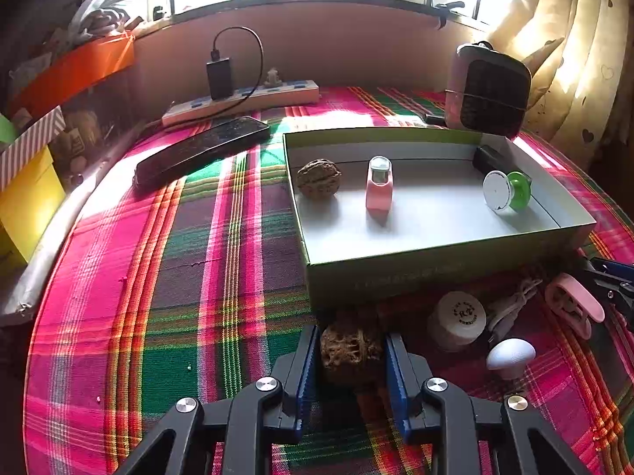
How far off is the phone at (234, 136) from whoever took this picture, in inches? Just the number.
9.9
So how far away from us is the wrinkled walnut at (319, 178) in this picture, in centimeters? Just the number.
17.7
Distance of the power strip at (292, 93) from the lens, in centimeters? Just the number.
34.5
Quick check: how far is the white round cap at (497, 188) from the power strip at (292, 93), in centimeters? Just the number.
32.6
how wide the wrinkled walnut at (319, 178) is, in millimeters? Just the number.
31
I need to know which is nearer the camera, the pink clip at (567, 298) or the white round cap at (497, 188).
pink clip
